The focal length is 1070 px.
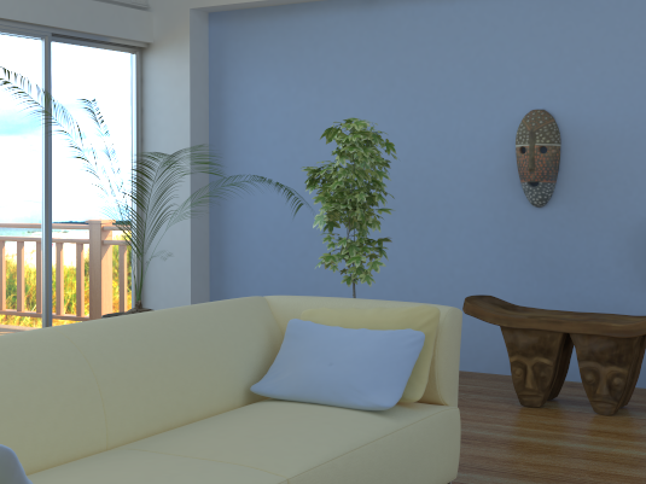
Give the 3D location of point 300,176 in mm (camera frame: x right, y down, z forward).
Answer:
(-143, -408, 6670)

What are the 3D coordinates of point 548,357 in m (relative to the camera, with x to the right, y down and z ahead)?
(1.07, 0.55, 5.13)

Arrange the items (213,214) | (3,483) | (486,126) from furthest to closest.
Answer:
(213,214), (486,126), (3,483)

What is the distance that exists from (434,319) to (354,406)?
428 millimetres

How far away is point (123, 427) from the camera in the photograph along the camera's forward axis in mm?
3174

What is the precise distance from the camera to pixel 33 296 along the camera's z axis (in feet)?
20.4

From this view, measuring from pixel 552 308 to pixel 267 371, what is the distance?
2511 millimetres

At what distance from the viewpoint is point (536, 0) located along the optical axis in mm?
5826

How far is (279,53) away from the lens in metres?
6.70

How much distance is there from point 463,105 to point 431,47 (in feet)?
1.30

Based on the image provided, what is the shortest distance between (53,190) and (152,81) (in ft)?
3.48

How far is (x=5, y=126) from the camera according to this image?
600 centimetres

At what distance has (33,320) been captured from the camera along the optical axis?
20.5 feet

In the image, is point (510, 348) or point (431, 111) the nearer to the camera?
point (510, 348)

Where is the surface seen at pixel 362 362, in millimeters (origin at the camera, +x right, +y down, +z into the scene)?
(130, 393, 3537)

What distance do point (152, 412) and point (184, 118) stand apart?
12.5 ft

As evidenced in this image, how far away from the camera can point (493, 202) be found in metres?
6.02

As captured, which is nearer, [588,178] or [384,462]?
[384,462]

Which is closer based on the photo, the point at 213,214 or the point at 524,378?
the point at 524,378

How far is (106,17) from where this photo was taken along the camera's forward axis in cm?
657

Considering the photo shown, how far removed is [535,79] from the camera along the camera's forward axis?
19.2 ft

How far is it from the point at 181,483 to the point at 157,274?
4471 millimetres

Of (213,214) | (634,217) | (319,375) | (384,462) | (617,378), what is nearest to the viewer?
(384,462)
